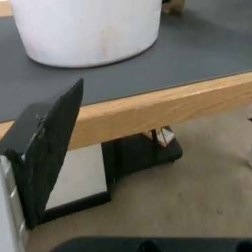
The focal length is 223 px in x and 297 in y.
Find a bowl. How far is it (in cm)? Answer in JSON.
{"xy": [86, 6], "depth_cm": 23.4}
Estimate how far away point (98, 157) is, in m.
1.03
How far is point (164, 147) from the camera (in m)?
1.30
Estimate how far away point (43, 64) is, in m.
0.29
